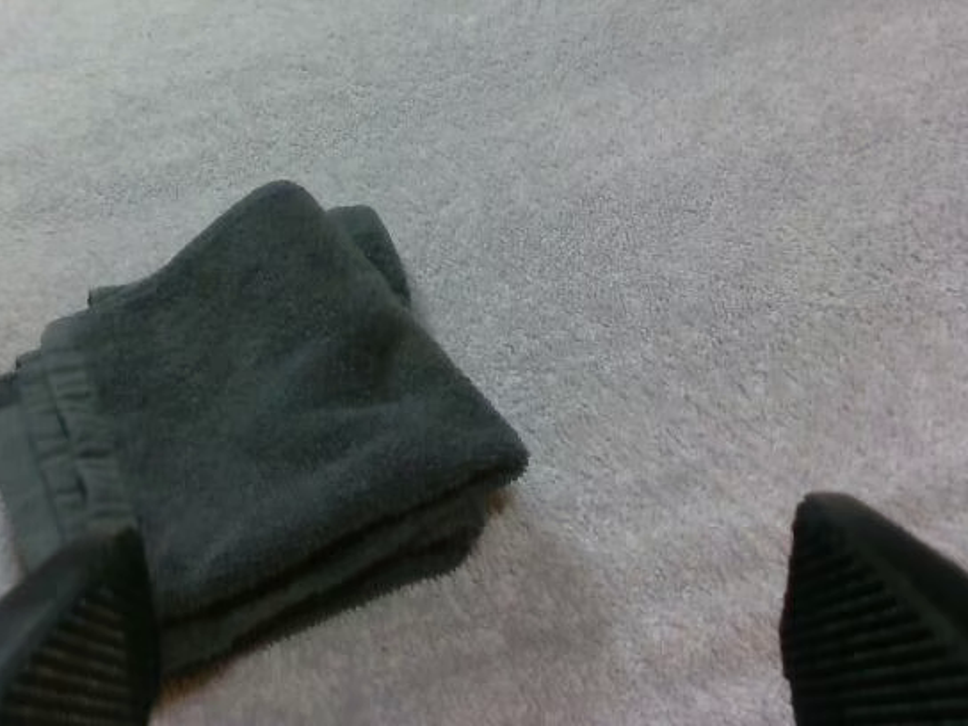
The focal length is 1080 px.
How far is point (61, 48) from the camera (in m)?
0.576
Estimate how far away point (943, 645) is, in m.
0.079
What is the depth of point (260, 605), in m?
0.319
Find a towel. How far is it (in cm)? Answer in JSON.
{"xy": [253, 404], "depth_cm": 33.0}
